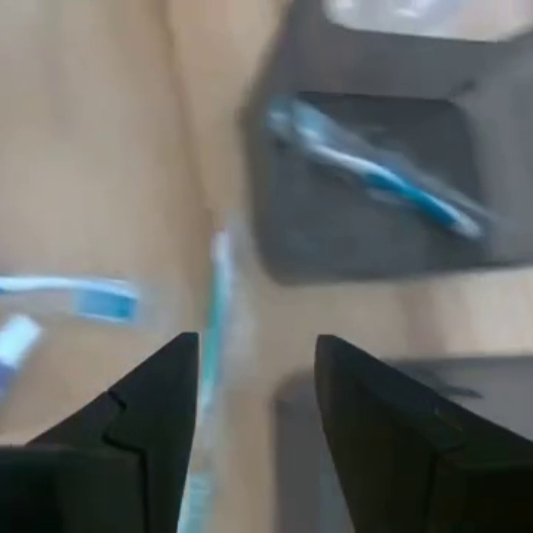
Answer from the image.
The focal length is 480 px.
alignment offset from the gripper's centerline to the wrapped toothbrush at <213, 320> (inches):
left: 0.6, then down: 2.4
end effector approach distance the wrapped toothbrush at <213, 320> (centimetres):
14.0
